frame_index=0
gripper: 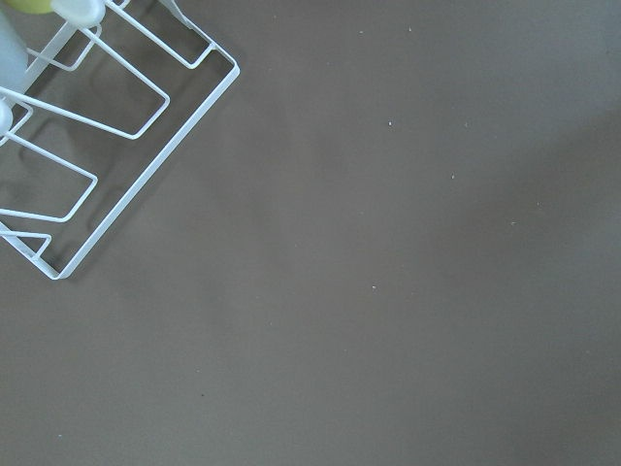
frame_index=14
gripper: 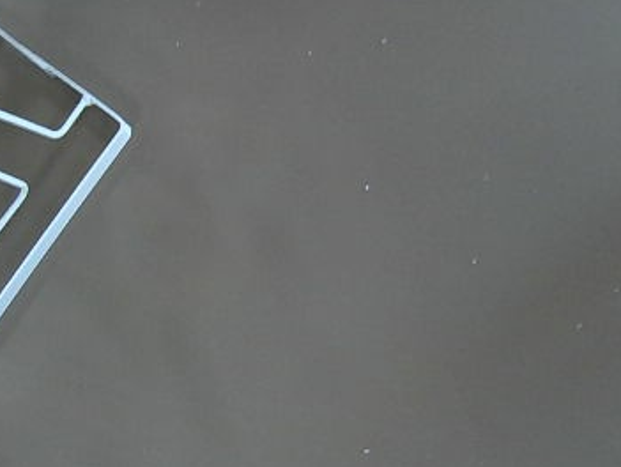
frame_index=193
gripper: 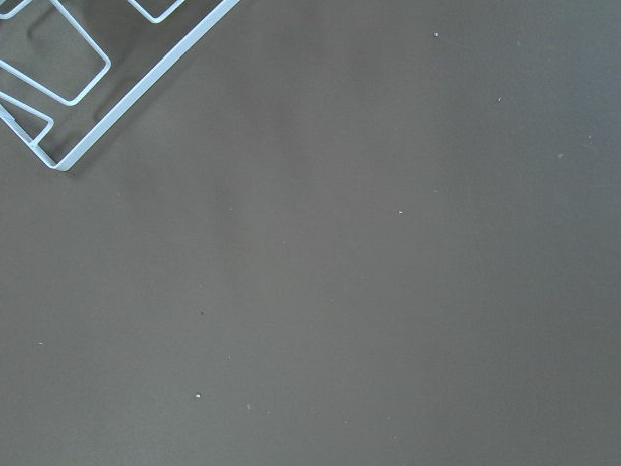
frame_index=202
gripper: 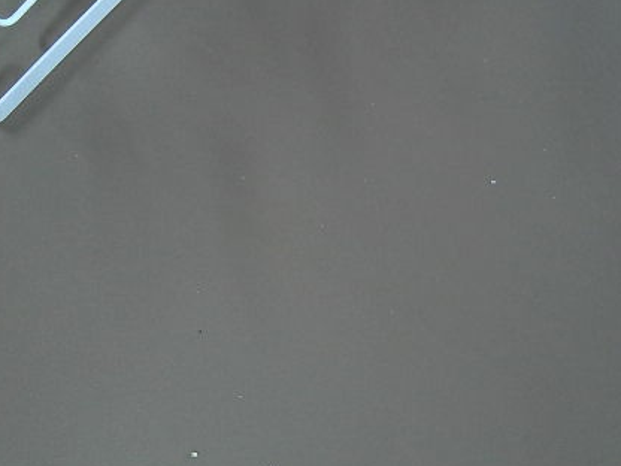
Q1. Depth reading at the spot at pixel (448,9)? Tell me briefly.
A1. The spot at pixel (448,9) sits about 33.8 cm away.

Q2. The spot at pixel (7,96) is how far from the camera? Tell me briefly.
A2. Approximately 35.6 cm.

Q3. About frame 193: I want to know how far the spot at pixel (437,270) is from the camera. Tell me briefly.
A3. 34.1 cm or so.

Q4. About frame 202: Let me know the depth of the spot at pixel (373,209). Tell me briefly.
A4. 34.4 cm.

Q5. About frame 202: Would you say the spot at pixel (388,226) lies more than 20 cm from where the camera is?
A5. Yes.

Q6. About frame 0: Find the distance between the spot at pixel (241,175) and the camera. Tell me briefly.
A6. Estimated at 36.6 cm.

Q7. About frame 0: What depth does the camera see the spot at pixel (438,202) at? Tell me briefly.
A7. Close to 36.1 cm.

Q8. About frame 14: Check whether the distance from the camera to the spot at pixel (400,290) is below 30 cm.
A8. No.

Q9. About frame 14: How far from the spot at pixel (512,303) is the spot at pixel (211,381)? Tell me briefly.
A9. About 15.7 cm, straight-line.

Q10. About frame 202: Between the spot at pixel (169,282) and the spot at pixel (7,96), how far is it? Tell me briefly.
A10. Straight line: 12.2 cm.

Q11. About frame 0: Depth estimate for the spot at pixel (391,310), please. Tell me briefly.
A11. 36.2 cm from the camera.

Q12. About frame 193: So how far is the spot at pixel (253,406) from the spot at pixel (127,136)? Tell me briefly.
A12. Close to 22.0 cm.

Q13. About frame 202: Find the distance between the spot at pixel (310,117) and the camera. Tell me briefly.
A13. It's 34.7 cm away.

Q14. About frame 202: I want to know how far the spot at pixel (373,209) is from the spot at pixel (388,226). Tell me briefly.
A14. Straight line: 1.1 cm.

